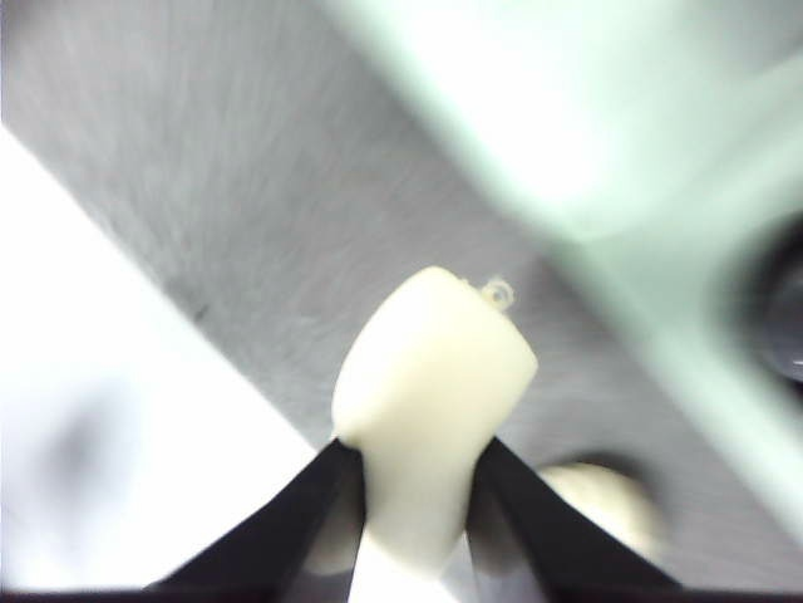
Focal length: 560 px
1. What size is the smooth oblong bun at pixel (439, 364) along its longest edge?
5.0 centimeters or so.
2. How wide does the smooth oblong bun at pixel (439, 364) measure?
My estimate is 3.1 centimeters.
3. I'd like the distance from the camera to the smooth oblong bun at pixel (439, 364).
The camera is 10.2 centimeters from the smooth oblong bun at pixel (439, 364).
